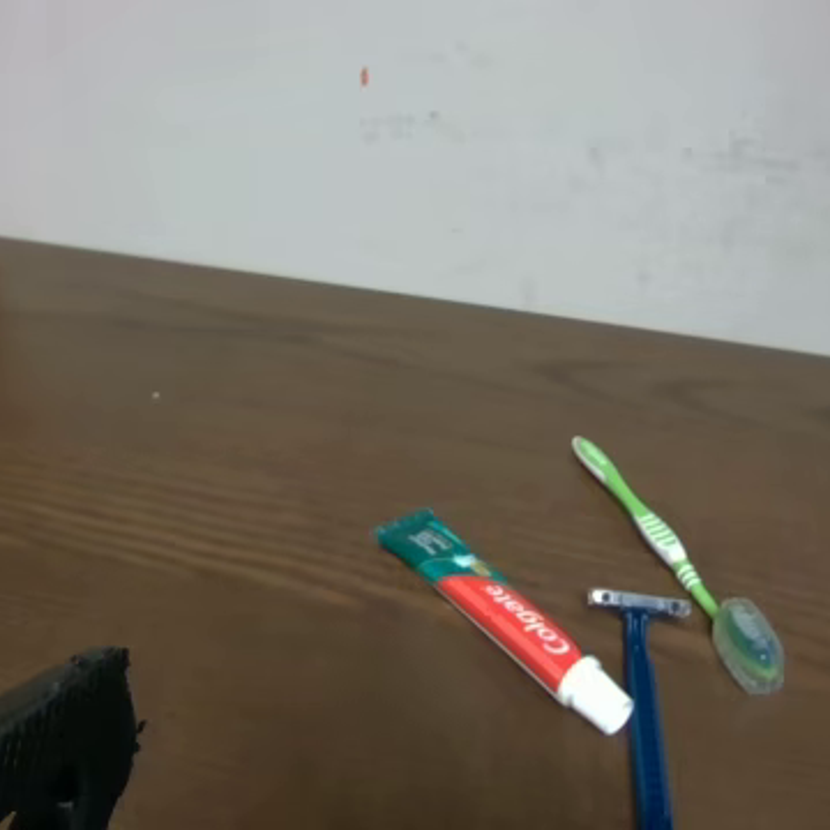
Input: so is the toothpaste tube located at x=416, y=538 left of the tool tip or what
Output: yes
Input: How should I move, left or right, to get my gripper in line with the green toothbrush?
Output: right
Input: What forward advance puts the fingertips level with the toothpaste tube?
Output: about 22.2 cm
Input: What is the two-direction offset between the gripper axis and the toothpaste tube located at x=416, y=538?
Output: left by 2.9 cm; down by 13.5 cm
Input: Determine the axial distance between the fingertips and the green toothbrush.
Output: about 16.7 cm
